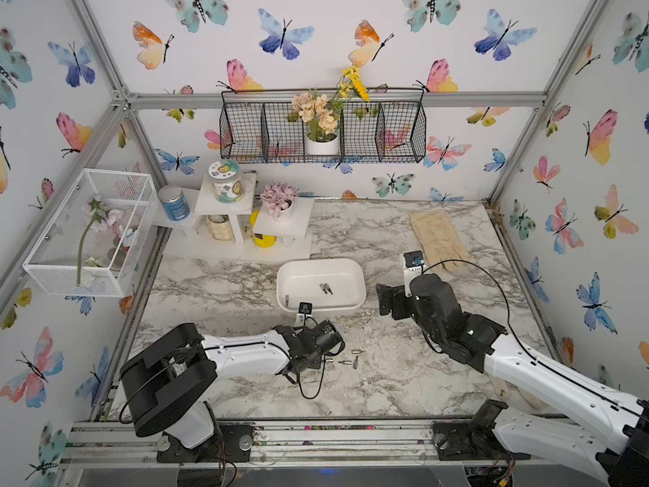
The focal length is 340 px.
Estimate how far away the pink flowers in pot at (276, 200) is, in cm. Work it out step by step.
Opposite edges: (260, 194), (292, 205)
Actual size ~ 8.8 cm
Size in pixels = sqrt((292 - 260)**2 + (205 - 194)**2) = 34 px
Distance = focal length * actual size / size in pixels = 340 * 8.8 / 34 = 88.0 cm
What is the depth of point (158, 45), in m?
0.864
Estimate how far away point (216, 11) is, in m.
0.811
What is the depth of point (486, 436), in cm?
65.2
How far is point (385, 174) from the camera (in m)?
1.188
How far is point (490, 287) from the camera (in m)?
1.011
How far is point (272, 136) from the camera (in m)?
1.030
